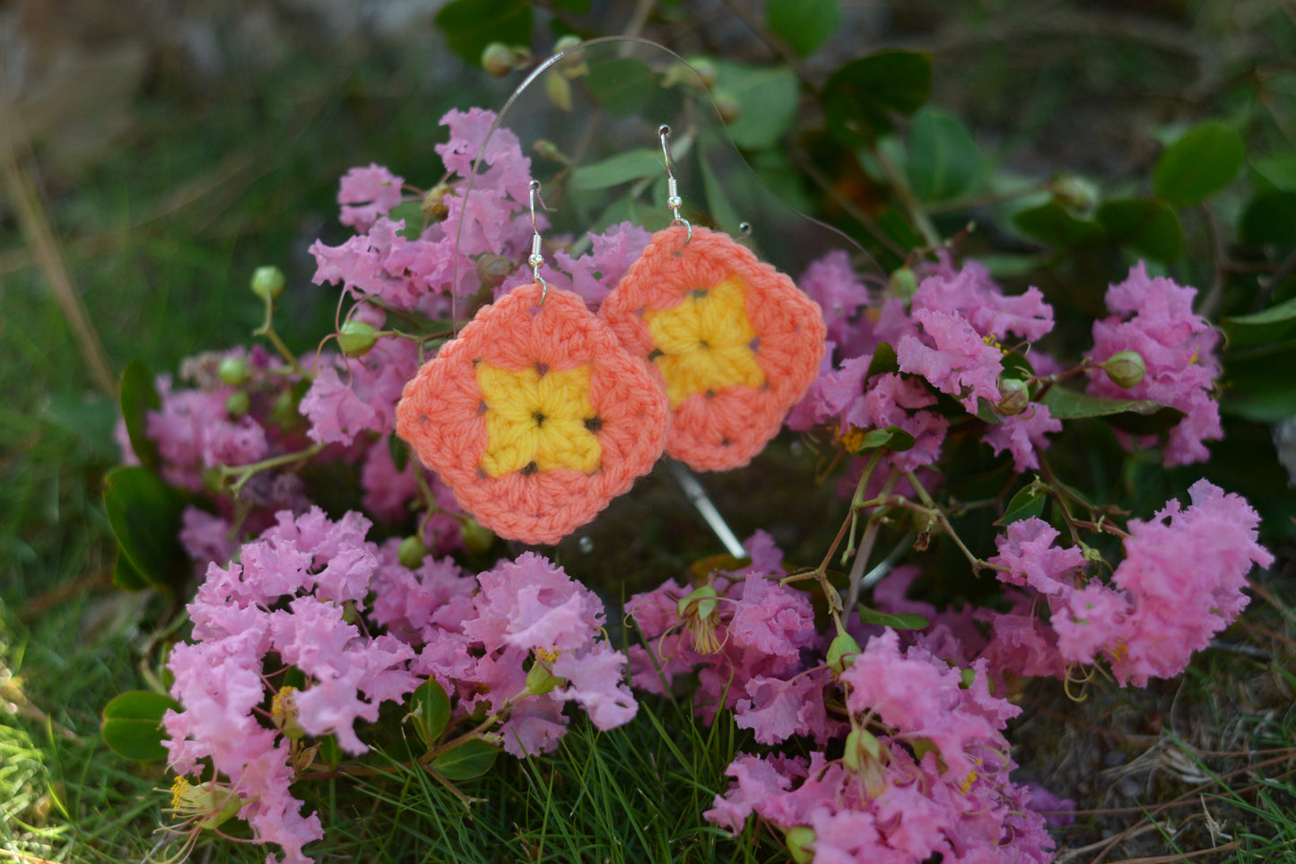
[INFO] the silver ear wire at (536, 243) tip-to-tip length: 23 mm
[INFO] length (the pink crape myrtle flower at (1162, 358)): 41 mm
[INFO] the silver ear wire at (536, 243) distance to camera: 223 mm
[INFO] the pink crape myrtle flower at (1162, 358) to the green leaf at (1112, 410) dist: 17 mm
